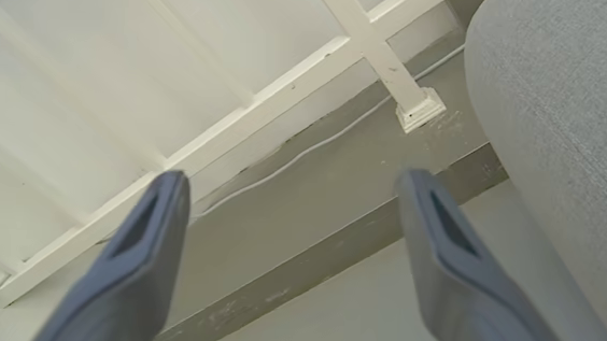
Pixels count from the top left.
How far away from the viewer does point [408, 42] sit? No need to be exact. Spell it out. Thirty-nine inches.
What is the direct line distance between point [152, 221] and point [387, 283]? No need to be exact. Spell it out. Twenty-eight inches.
Point [408, 42] to point [328, 94], how far? No need to be exact. Spell it out. Seven inches.
From the camera's point of view, is point [231, 139] or point [127, 300] farther away? Point [231, 139].
Figure out the depth difference between point [328, 94] and the closer point [152, 221]
No need to be exact. Spell it out. Thirty-eight inches.
What depth would a depth sensor at the camera report for point [380, 304]? No need to be exact. Spell it out. Twenty-nine inches.
